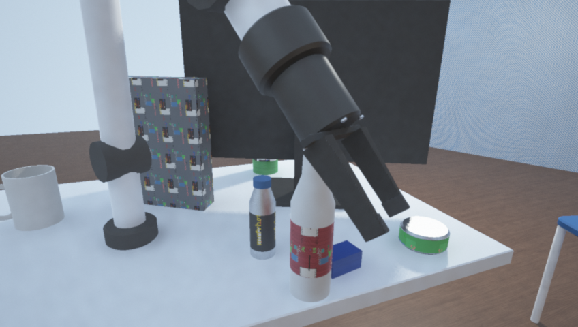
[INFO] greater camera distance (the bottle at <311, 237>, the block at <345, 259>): the block
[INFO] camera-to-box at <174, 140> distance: 687 millimeters
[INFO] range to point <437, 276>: 531 millimeters
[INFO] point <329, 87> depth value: 250 millimeters
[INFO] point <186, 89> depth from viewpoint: 648 millimeters
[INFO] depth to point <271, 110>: 764 millimeters
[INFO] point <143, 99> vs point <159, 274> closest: point <159, 274>
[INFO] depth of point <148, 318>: 425 millimeters
